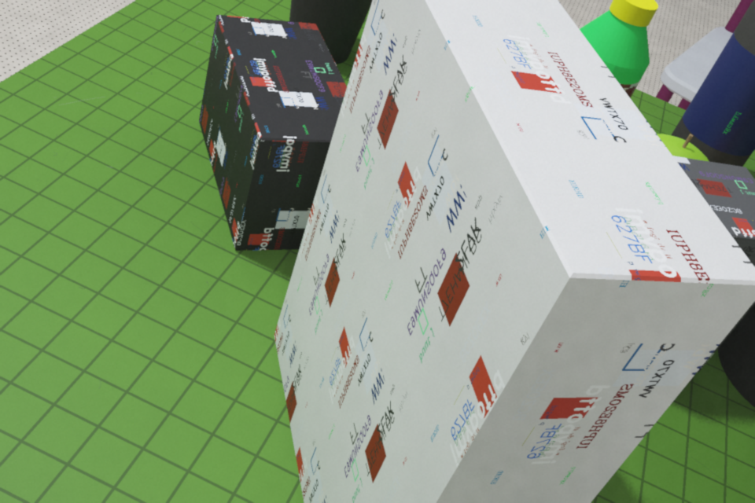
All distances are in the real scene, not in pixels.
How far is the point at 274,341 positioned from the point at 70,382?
10.2 centimetres

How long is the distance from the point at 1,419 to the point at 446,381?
222 mm

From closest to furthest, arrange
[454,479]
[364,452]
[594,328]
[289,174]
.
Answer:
[594,328]
[454,479]
[364,452]
[289,174]

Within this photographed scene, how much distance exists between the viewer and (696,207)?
222mm

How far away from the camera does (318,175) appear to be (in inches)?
18.13

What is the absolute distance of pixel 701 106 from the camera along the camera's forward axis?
2.124 feet

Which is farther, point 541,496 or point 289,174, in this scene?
point 289,174

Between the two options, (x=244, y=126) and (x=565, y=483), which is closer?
(x=565, y=483)

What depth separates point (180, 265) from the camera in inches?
18.21

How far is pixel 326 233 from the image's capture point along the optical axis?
363 millimetres

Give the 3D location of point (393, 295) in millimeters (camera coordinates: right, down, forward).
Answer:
(5, 15, 286)

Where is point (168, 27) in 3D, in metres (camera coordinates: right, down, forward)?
(-0.156, -0.168, 0.638)

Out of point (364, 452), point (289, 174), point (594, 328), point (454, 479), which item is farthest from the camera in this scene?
point (289, 174)

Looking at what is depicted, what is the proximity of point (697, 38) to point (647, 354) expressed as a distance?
3.244m

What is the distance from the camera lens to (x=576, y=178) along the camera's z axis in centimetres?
21.7

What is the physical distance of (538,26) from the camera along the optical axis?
27.9 centimetres

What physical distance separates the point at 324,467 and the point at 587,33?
0.390 metres

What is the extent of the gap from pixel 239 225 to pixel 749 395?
1.036 feet

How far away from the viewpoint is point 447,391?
24.3cm

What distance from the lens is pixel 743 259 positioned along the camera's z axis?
210 mm

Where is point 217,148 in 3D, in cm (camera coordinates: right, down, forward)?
(-9.7, -6.2, 51.5)

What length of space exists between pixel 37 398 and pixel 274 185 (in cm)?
15.9

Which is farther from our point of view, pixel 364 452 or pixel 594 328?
pixel 364 452
